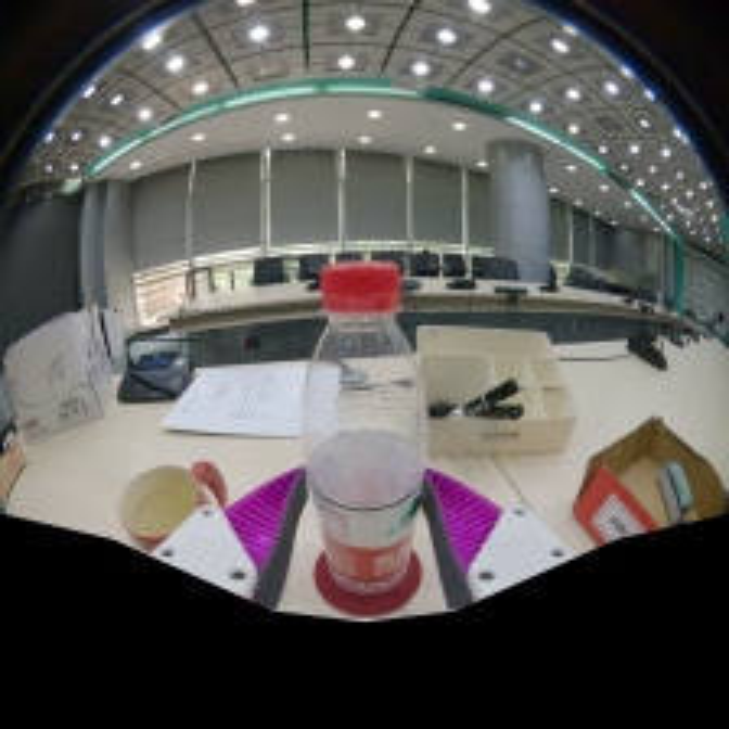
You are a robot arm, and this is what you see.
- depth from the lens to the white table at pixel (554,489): 0.25 m
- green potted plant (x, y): not in this picture
